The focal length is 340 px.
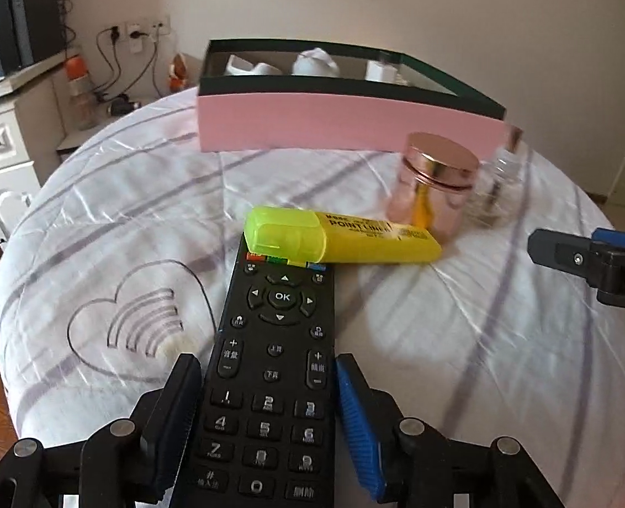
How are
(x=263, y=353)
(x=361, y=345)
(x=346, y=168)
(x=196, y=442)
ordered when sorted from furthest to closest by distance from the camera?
(x=346, y=168) → (x=361, y=345) → (x=263, y=353) → (x=196, y=442)

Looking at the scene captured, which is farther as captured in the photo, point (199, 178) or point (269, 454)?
point (199, 178)

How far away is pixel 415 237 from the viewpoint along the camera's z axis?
6.65 inches

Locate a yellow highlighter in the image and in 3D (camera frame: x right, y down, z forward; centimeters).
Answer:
(341, 237), at (1.2, -0.7, 14.4)

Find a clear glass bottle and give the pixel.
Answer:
(496,182)

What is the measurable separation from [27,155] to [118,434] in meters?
1.01

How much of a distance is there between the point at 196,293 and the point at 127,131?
0.21 metres

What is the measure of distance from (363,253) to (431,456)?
10.0cm

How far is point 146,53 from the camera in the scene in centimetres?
101.8

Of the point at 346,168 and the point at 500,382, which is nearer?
the point at 500,382

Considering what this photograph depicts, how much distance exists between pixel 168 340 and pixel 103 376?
0.098 ft

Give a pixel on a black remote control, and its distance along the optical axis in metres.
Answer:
[266,408], 0.093 metres

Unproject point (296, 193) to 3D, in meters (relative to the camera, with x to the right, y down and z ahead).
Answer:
(-0.009, -0.037, 0.206)

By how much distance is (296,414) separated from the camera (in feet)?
0.30

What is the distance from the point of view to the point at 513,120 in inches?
62.84

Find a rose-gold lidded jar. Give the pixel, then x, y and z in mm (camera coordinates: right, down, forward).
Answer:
(432, 182), at (64, -38, 170)

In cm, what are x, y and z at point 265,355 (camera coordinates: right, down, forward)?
(-1.5, 3.3, 10.6)

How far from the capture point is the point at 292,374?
0.10 meters

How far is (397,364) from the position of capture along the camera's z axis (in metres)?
0.13

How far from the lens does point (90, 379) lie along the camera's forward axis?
0.333 feet

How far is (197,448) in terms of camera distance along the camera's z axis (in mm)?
78
